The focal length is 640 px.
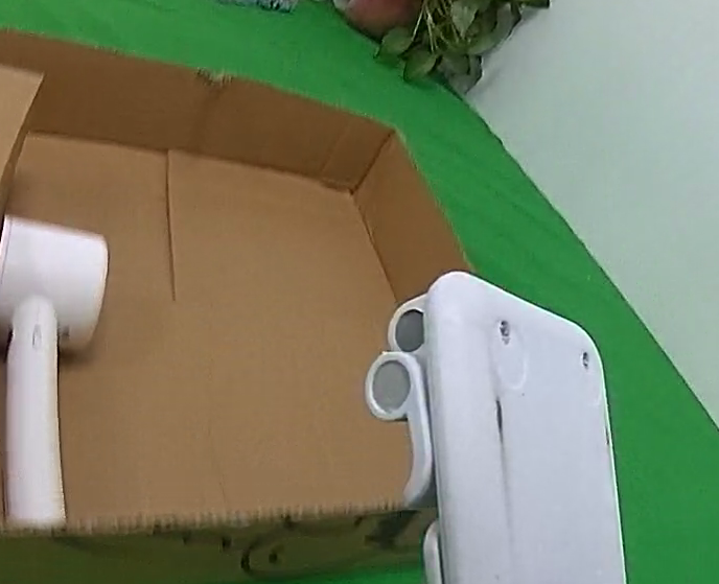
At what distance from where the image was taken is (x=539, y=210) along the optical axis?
0.867 metres

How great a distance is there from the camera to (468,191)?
77.5 centimetres

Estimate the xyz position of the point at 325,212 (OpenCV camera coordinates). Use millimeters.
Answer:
(-29, -66, 530)

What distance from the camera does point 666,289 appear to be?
2.449 feet

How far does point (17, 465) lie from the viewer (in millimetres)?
213

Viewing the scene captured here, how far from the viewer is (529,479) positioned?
106 millimetres

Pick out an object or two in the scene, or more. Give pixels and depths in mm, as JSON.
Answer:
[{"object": "white handheld appliance", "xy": [35, 344], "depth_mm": 254}, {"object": "open cardboard box", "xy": [102, 547], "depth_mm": 192}]

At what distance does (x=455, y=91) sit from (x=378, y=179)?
666mm

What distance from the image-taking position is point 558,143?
0.954m

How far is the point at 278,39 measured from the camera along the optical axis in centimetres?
89.3

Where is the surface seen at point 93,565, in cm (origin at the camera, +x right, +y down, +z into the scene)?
(-10.0, 8.9, 20.1)

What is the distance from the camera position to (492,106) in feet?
3.621

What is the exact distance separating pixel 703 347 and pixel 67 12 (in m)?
0.862

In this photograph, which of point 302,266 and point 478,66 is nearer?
point 302,266

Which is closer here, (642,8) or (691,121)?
(691,121)

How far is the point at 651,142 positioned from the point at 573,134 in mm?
149

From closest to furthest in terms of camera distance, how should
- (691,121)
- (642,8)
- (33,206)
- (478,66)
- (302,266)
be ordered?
(33,206) < (302,266) < (691,121) < (642,8) < (478,66)

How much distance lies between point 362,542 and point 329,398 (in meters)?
0.119
